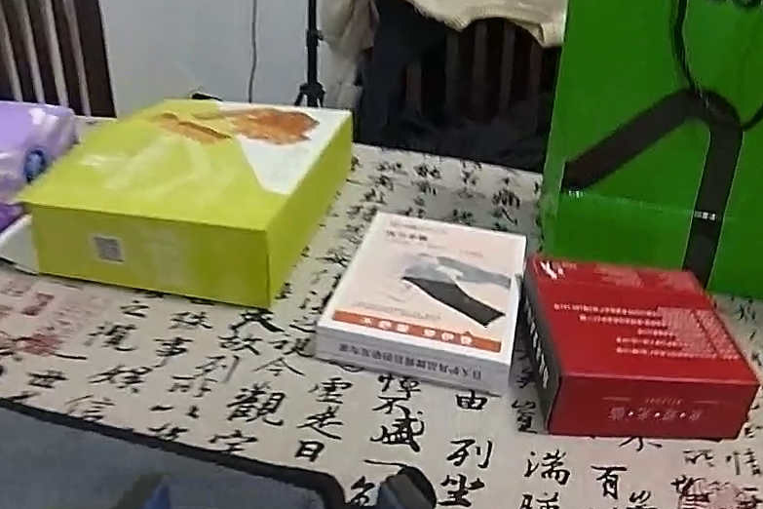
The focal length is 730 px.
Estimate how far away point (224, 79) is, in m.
1.716
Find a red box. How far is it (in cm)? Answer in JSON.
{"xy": [634, 358], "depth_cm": 30.9}
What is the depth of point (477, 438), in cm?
31.8
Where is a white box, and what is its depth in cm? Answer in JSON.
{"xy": [424, 303], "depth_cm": 36.8}
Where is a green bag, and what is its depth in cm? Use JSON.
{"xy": [703, 66], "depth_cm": 35.0}
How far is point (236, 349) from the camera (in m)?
0.377
